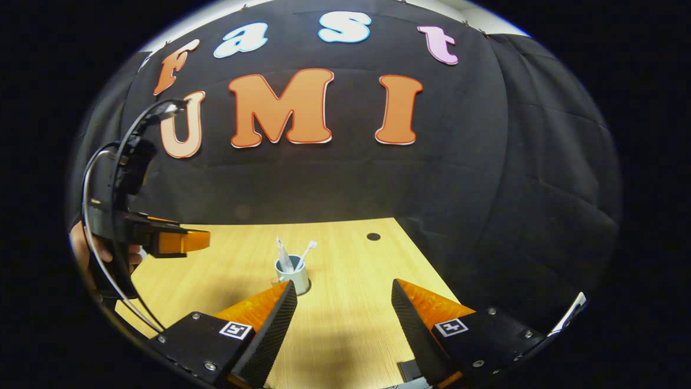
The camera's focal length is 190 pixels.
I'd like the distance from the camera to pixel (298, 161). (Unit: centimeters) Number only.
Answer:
64.2
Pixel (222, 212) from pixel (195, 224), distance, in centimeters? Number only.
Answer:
20.1
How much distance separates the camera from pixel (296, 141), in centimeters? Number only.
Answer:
60.6
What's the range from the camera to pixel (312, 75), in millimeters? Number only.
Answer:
499
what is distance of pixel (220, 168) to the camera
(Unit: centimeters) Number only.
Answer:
61.1
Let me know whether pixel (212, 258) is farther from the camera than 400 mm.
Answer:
yes
